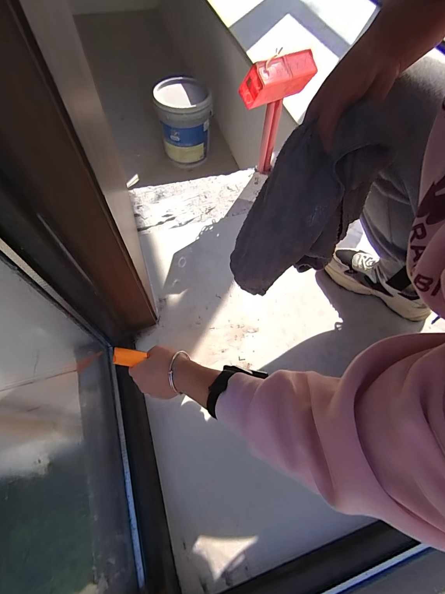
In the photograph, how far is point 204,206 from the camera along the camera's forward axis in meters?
0.80

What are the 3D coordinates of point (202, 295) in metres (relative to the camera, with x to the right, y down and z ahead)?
(-0.046, -0.004, 0.647)

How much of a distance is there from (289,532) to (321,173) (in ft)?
1.80

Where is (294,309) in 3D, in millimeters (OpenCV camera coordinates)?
(166, 29, 636)

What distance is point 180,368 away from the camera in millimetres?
387

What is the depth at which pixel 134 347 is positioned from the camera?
0.58 metres

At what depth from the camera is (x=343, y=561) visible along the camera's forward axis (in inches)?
16.78

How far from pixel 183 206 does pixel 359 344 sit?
586 mm

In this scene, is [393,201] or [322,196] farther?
[393,201]

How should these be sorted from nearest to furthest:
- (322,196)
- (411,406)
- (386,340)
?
(411,406), (386,340), (322,196)

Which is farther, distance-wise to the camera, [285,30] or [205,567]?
[285,30]

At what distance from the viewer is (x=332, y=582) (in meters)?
0.41

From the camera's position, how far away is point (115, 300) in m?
0.46

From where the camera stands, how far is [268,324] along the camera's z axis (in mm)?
618

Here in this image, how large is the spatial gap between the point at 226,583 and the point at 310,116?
0.66m

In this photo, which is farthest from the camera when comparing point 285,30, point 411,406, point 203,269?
point 285,30

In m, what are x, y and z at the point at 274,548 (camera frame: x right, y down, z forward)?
(0.083, 0.401, 0.440)

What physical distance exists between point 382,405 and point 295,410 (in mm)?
99

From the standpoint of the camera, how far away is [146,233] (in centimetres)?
73.4

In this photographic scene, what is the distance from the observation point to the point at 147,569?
405mm

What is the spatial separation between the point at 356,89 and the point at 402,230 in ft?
0.83

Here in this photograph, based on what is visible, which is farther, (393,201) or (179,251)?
(179,251)

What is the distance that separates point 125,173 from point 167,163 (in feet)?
0.93
